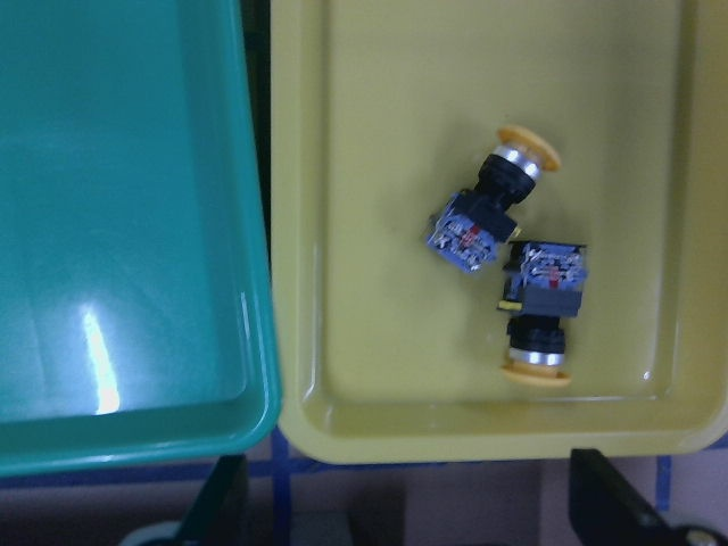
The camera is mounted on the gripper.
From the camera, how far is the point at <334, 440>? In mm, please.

275 mm

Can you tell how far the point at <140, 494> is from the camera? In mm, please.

297 mm

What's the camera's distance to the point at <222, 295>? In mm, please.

284 mm

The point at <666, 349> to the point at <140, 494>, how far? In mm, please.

316 mm

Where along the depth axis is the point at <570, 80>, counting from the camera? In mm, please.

294 mm

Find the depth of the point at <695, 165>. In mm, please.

297 mm

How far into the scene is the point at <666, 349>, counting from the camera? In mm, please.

315 mm

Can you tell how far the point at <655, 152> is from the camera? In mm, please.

303 mm

